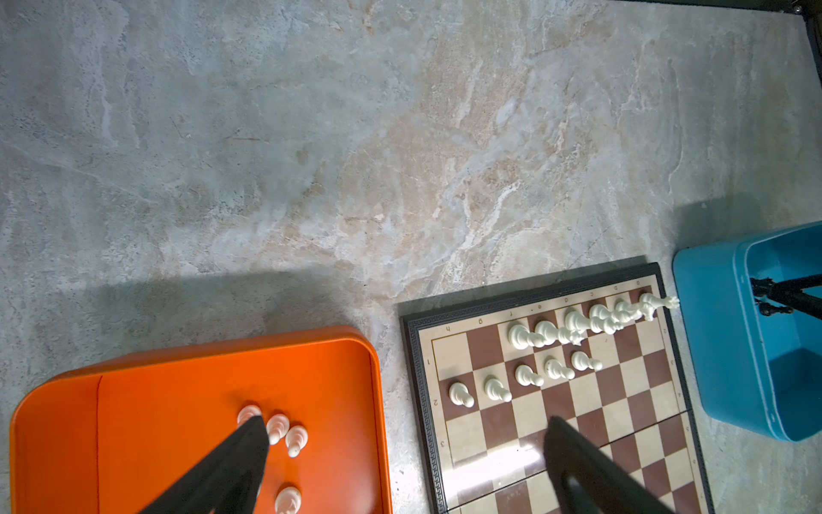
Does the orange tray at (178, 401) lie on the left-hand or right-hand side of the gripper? With respect to the fingers, the orange tray at (178, 401) is located on the left.
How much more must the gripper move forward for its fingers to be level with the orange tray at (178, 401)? The axial distance from the jaws to the orange tray at (178, 401) is 83 millimeters.
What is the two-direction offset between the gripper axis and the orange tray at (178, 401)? To line the gripper up with the orange tray at (178, 401) in its own frame, it should move 159 millimeters left and 85 millimeters down.
